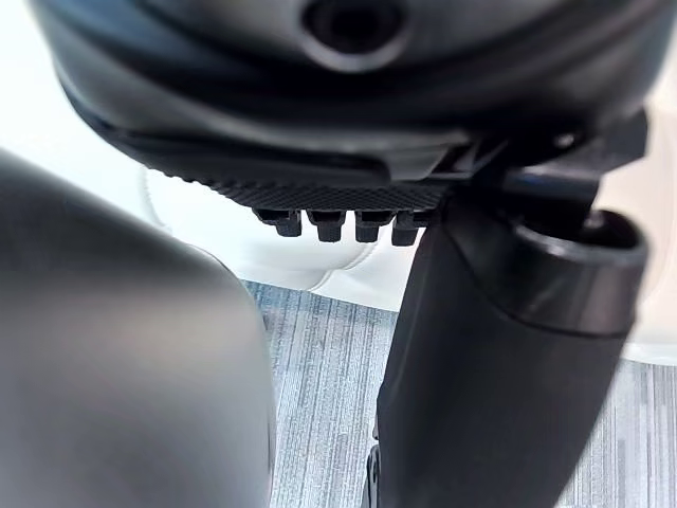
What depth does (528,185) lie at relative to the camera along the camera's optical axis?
0.172 ft

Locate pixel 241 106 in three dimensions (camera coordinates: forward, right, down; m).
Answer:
(0.047, -0.017, -0.025)

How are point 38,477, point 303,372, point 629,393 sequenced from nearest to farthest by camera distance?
point 38,477
point 303,372
point 629,393

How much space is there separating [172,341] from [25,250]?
1.16 inches

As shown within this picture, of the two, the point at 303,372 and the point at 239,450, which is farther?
the point at 303,372

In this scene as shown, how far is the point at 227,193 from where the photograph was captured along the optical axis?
0.07m

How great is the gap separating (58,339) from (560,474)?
87 mm

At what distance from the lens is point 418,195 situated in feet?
0.22

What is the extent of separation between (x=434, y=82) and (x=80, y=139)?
26.8cm

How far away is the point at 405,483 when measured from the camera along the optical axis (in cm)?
7.0

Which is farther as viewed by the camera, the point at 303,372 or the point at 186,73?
the point at 303,372

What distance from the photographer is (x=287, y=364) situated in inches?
23.86

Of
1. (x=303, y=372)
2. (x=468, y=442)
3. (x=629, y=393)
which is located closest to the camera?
(x=468, y=442)

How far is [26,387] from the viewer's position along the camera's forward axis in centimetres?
3.6

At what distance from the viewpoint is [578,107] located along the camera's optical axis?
0.153ft

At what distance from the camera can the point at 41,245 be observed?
0.04m

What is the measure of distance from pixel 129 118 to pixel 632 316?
0.295 feet

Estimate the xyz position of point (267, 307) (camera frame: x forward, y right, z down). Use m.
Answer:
(0.608, -0.165, 0.071)

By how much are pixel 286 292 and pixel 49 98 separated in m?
0.46

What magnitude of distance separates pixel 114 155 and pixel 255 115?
24.7 cm

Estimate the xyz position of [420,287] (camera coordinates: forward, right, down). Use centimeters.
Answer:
(6.6, 1.4, 0.4)

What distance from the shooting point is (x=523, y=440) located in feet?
0.19

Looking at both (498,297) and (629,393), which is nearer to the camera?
(498,297)
